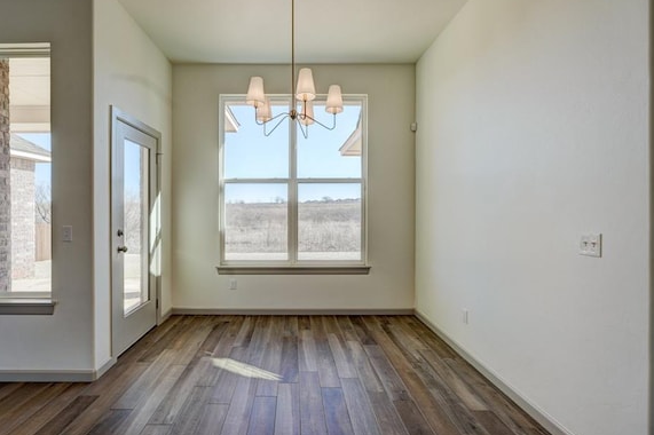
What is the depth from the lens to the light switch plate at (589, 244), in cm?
168.2
